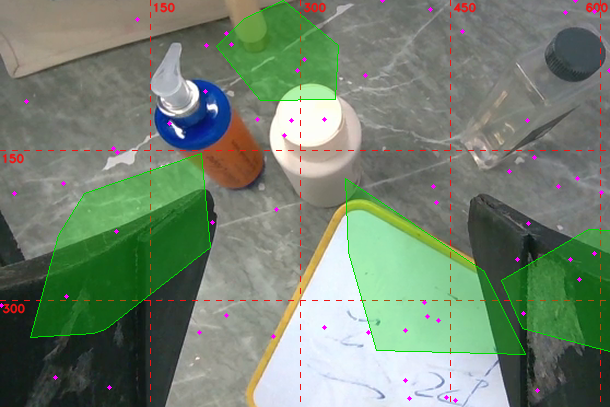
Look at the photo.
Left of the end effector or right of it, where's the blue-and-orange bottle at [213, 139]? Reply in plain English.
Relative to the gripper, the blue-and-orange bottle at [213, 139] is on the left.
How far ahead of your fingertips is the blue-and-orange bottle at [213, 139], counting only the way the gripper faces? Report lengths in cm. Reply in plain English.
In the gripper's forward direction, the gap from the tips to the blue-and-orange bottle at [213, 139] measures 12.3 cm.
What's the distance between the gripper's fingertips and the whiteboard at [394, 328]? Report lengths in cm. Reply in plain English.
Straight-line range from the fingertips to the whiteboard at [394, 328]: 18.6 cm.
